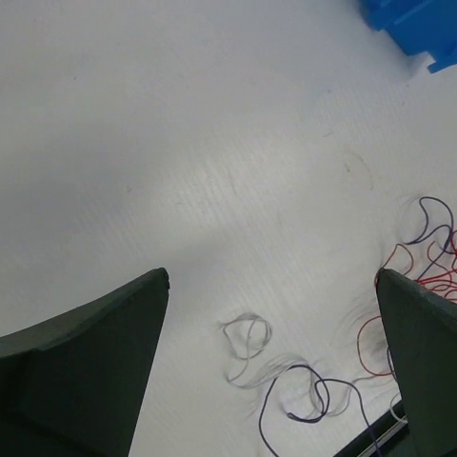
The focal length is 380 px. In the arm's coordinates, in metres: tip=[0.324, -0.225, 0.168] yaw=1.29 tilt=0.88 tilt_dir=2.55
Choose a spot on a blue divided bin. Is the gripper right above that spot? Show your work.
Blue divided bin: at (443, 29)
Spot straight below the gripper: (204, 244)
Gap right in the picture ≈ 0.177 m
Gap up in the picture ≈ 0.170 m
Picture right, in the arm's axes = (cos(yaw), sin(yaw)) = (cos(1.29), sin(1.29)) = (0.277, 0.961)
Picture up, in the arm's axes = (-sin(yaw), cos(yaw)) = (-0.961, 0.277)
Move = gap right × picture right + gap up × picture up = 0.177 × (0.277, 0.961) + 0.170 × (-0.961, 0.277) = (-0.114, 0.217) m
Goal = tip + move = (0.324, -0.225) + (-0.114, 0.217) = (0.210, -0.008) m
Length of the move = √((-0.114)² + 0.217²) = 0.245 m
Lined up (within 0.02 m)? 0.245 ≥ 0.02, so no
